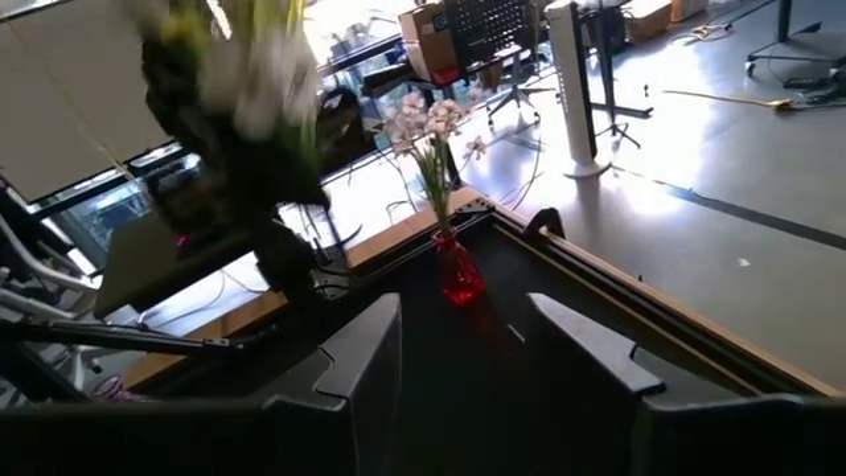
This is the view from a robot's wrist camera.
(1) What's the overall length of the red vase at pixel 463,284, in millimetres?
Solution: ~115 millimetres
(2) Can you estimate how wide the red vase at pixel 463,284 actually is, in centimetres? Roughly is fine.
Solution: ~5 centimetres
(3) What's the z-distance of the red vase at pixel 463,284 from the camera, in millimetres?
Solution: ~647 millimetres
